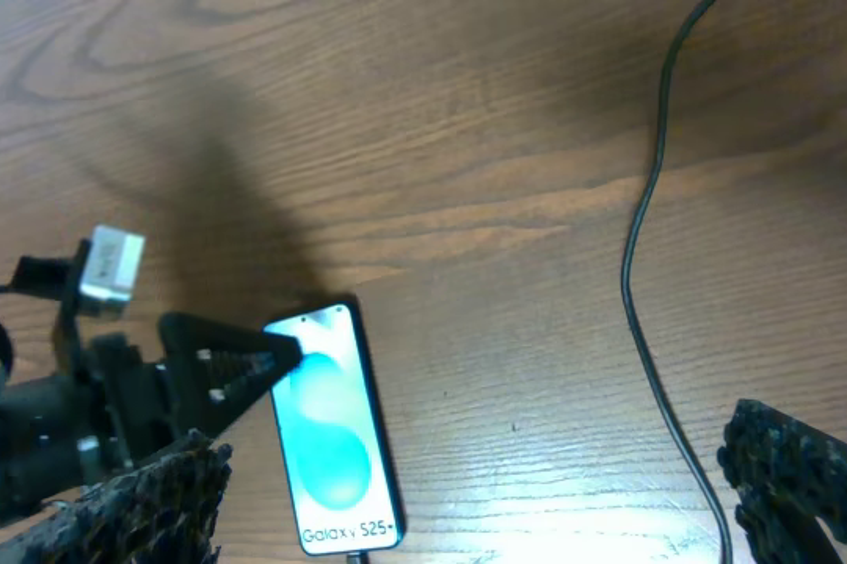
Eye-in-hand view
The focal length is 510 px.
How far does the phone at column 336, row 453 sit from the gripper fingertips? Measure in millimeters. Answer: The fingertips are 257 mm from the phone at column 336, row 453.
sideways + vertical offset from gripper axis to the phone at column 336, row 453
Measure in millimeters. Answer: To center the phone at column 336, row 453 on the tool axis, the gripper moves 76 mm left and 167 mm down.
